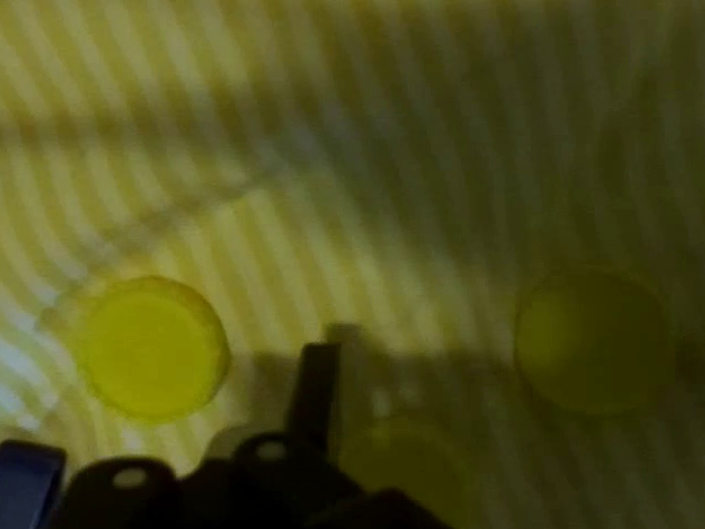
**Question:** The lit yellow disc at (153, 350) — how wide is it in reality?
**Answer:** 1.3 in

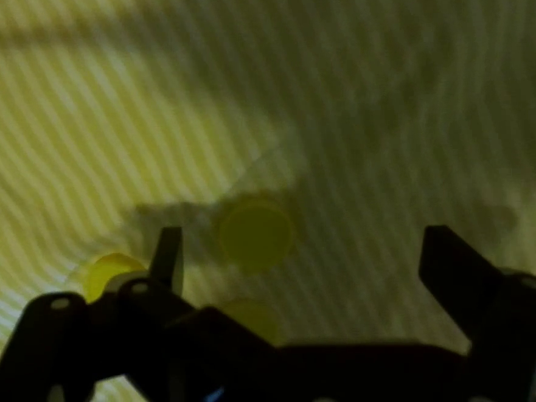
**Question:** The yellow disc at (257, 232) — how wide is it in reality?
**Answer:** 1.2 in

